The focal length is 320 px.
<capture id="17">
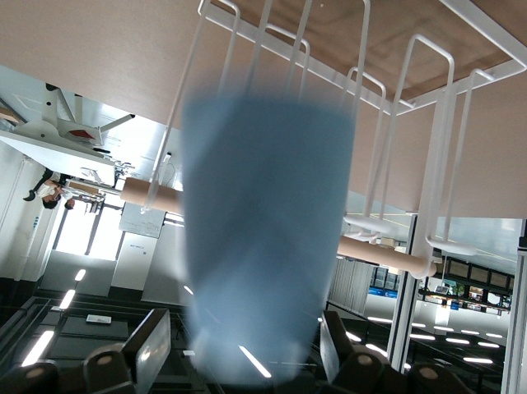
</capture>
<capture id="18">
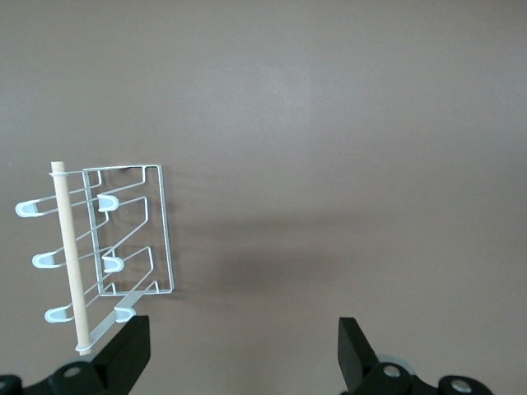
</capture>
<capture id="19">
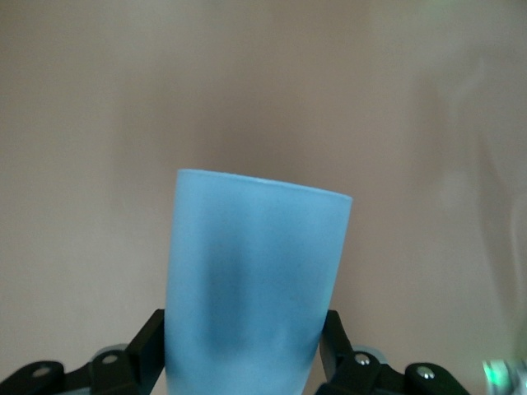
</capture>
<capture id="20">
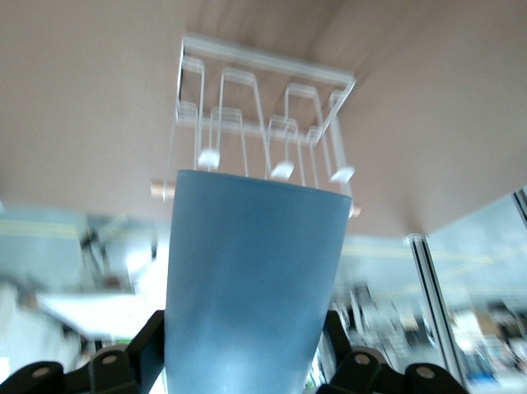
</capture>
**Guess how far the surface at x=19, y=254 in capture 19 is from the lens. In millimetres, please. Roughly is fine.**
386 mm

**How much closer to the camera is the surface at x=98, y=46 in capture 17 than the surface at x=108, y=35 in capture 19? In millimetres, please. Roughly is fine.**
85 mm

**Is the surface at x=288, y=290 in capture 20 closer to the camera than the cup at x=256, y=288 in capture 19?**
yep

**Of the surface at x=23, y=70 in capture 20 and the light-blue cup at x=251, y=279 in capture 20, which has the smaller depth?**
the light-blue cup at x=251, y=279 in capture 20

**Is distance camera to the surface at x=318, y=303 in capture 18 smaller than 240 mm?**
nope

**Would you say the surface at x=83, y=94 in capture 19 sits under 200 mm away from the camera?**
nope

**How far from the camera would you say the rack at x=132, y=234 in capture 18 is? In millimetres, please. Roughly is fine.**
556 mm

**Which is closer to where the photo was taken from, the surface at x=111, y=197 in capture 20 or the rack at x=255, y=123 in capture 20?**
the rack at x=255, y=123 in capture 20

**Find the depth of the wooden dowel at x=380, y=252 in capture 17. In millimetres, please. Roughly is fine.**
240 mm

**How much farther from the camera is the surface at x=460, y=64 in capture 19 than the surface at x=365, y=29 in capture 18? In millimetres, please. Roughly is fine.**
103 mm

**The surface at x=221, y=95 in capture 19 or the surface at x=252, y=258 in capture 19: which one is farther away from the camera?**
the surface at x=221, y=95 in capture 19

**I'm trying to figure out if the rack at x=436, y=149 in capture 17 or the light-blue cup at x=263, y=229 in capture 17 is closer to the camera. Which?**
the light-blue cup

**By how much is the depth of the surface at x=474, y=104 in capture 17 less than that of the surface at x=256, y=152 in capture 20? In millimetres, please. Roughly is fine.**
249 mm

